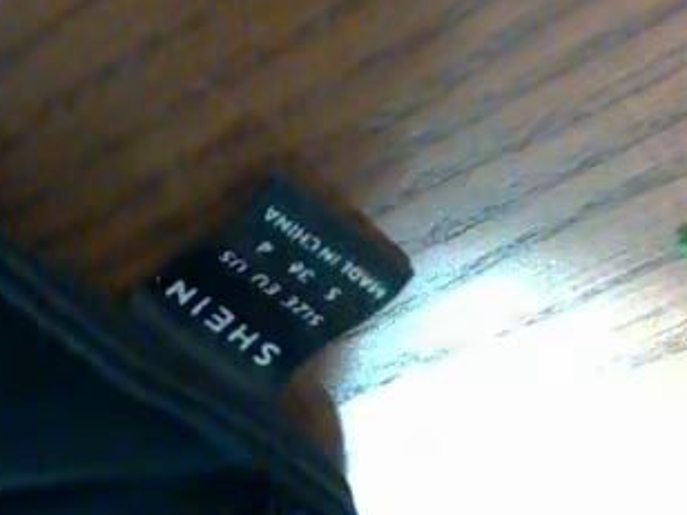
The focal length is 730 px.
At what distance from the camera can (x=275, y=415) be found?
86mm

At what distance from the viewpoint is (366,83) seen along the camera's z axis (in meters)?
0.070

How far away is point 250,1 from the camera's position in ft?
0.214

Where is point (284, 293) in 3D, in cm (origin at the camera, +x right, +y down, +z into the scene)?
(-0.7, 0.4, 7.9)

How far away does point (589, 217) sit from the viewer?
8.0 cm

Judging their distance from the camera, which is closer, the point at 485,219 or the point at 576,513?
the point at 485,219

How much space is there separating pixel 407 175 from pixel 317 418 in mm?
32

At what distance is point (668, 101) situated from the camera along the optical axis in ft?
0.246

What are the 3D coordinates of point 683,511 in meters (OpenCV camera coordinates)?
(0.047, 0.035, 0.103)

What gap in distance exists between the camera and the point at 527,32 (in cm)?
7.0

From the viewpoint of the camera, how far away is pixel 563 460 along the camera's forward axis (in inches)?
3.79

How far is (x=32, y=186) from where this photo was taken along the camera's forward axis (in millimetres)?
70

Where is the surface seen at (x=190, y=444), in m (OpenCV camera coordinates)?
(-0.018, 0.022, 0.085)

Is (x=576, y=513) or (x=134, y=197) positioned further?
(x=576, y=513)

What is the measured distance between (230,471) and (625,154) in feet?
0.187

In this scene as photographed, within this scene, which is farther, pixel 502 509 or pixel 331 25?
pixel 502 509

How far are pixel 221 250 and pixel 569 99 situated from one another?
3.8 cm

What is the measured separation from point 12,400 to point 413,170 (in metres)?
0.051

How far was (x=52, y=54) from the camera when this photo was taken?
0.214 feet

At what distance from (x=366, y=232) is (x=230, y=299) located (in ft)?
0.054
